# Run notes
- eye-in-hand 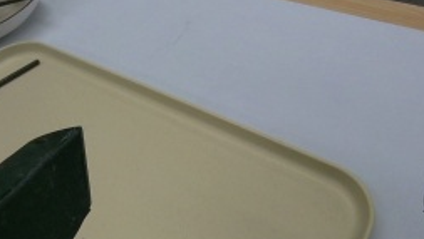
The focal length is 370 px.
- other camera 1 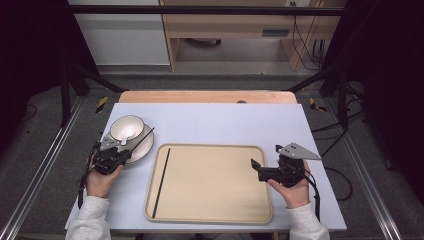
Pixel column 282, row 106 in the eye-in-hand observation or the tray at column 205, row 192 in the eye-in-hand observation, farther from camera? Pixel column 282, row 106 in the eye-in-hand observation is deeper.
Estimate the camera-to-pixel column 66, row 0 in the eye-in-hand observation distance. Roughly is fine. Around 471 mm.
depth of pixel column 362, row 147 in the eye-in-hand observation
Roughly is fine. It's about 266 mm away.
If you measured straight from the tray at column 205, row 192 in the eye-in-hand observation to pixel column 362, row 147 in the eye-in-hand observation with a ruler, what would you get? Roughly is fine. The distance is about 121 mm.
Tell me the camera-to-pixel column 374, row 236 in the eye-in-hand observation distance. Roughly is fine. 217 mm, roughly.
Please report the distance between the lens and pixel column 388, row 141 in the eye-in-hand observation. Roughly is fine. The depth is 268 mm.
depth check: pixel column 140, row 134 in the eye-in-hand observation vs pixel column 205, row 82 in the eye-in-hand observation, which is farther Pixel column 205, row 82 in the eye-in-hand observation, it's more distant.
